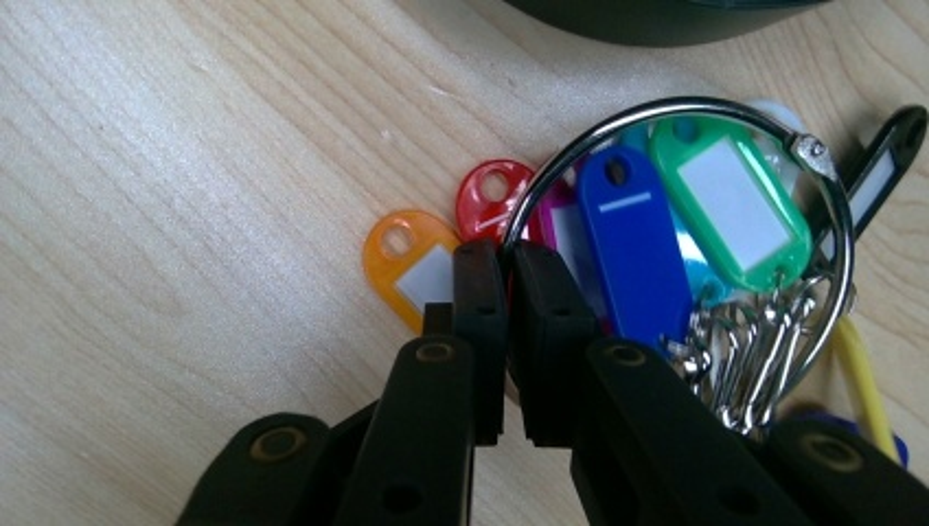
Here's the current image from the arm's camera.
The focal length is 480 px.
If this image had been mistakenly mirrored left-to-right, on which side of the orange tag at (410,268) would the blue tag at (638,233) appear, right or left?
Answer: Left.
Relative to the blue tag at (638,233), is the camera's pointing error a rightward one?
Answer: No.
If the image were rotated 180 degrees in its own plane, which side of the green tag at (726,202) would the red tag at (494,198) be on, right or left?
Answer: Right.
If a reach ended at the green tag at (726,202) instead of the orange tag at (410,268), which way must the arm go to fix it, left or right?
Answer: Left.
